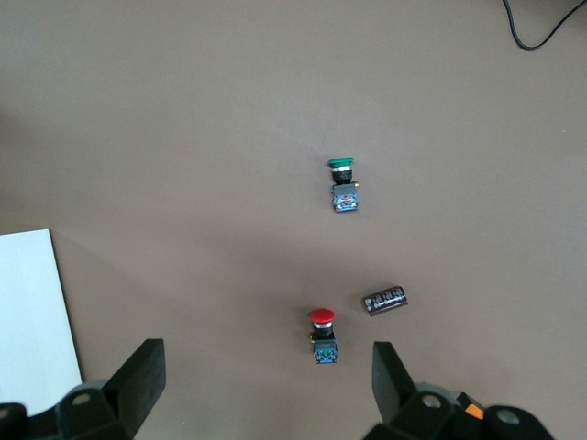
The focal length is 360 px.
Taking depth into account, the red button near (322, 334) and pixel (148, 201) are 34.5 centimeters apart.
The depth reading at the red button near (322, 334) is 54.3 centimeters.
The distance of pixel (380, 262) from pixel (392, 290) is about 4.5 centimeters.
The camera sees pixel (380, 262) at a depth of 55.6 centimeters.
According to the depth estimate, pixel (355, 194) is 52.3 centimeters from the camera.
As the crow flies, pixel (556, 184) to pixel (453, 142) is 16.8 centimeters.
